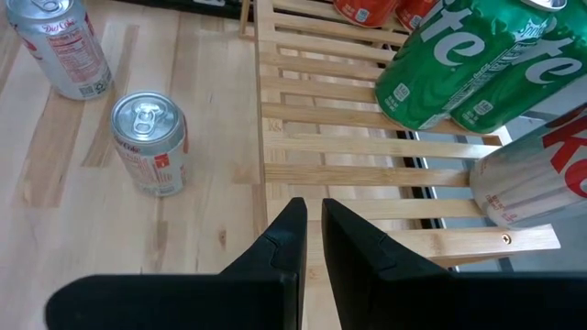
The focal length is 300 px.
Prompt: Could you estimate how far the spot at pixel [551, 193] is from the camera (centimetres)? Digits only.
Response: 19.2

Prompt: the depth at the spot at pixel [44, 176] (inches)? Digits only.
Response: 12.7

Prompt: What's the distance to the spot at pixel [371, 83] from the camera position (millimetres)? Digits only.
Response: 283

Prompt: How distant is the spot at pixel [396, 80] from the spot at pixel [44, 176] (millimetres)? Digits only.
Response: 372

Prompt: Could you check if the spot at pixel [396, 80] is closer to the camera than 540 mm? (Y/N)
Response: Y

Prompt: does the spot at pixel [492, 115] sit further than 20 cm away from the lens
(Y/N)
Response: Y

